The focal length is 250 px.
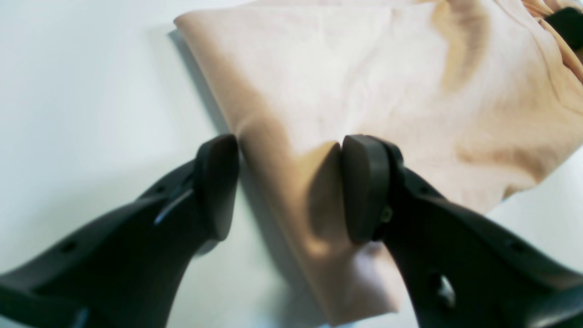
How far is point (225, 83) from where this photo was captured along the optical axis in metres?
0.112

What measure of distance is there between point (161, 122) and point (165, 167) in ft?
0.075

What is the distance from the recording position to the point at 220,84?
11.3 centimetres

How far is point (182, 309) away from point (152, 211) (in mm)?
58

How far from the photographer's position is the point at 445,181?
0.132 meters

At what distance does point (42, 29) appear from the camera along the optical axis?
11.8cm

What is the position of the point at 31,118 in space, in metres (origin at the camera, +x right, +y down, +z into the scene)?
(-0.118, -0.021, 0.108)

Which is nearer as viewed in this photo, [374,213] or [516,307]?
[516,307]

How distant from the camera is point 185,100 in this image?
126mm

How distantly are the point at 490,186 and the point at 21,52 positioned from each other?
9.76 inches

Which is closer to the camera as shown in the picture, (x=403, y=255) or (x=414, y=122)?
(x=403, y=255)

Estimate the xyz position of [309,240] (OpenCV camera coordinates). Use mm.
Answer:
(5, 29, 98)

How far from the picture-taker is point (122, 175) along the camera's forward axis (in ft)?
0.362

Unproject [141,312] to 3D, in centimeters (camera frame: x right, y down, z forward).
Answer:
(-4.1, 3.9, 6.5)

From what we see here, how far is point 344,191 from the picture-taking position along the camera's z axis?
0.342ft

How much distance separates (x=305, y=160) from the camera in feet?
0.340

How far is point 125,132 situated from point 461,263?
14.0cm

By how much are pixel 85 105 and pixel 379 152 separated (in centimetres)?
13.3

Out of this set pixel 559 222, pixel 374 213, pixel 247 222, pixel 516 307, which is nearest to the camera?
pixel 516 307

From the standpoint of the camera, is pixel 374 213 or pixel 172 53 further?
pixel 172 53

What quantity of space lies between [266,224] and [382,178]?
6.1 cm

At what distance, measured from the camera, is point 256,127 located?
10.5 centimetres

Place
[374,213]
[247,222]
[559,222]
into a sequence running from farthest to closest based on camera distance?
[559,222] → [247,222] → [374,213]
